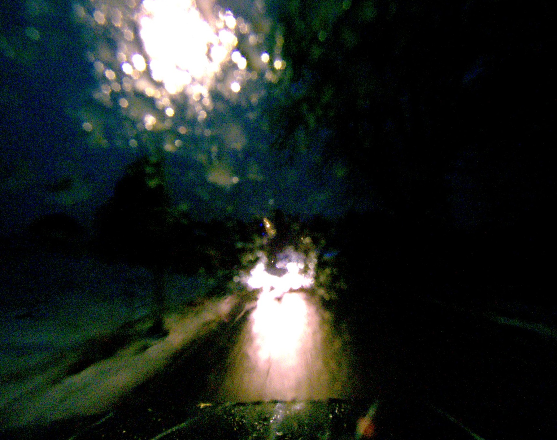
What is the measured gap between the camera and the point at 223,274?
29209 millimetres

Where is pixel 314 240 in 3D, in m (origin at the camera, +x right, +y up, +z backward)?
(7.08, -3.97, -54.93)

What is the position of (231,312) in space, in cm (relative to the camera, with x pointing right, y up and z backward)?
(-149, -292, -862)

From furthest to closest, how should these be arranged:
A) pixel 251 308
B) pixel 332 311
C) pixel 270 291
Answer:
pixel 270 291
pixel 251 308
pixel 332 311

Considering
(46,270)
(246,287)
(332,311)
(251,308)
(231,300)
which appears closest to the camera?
(332,311)

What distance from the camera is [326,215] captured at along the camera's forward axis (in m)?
56.9

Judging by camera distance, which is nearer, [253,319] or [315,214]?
[253,319]

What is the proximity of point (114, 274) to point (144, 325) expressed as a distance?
17.4 m

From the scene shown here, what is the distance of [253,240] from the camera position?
7002 cm

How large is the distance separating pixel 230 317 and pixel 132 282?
1357 cm

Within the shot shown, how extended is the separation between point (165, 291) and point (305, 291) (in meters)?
8.22

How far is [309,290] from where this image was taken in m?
13.8

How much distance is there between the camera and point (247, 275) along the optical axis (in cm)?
2740

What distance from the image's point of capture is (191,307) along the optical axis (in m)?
9.93

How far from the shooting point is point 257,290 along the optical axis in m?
14.5

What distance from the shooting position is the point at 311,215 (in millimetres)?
55287

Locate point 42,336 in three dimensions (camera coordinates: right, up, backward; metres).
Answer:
(-6.17, -3.01, -7.09)

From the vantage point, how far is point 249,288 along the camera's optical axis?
48.4 ft

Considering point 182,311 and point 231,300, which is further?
point 231,300

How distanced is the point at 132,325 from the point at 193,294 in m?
7.44

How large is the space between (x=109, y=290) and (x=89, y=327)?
24.9ft

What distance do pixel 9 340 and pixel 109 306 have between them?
4406 millimetres

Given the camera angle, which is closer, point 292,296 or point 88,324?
point 88,324
